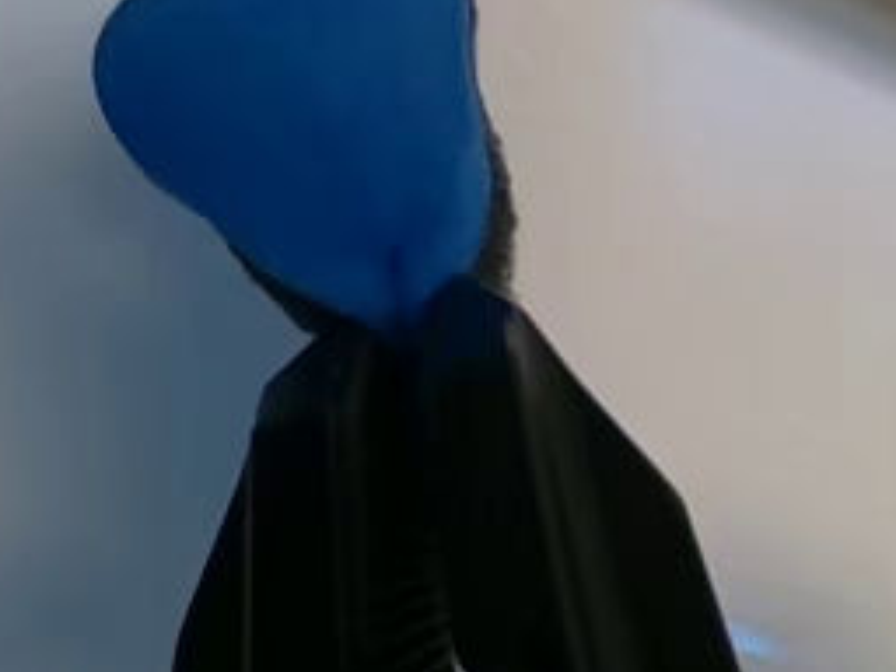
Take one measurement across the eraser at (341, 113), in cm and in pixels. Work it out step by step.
Real size: about 3.1 cm
Opposite edges: (184, 204), (473, 39)
Size in the image = sqrt((473 - 184)^2 + (204 - 39)^2) = 333 px
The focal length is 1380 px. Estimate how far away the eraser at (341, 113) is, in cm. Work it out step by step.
Distance = focal length * real size / size in the image = 1380 * 3.1 / 333 = 12.8 cm
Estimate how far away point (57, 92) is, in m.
0.23
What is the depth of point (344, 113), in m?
0.13
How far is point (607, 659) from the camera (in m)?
0.08
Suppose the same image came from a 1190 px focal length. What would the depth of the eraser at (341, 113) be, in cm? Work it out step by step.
Distance = focal length * real size / size in the image = 1190 * 3.1 / 333 = 11.1 cm
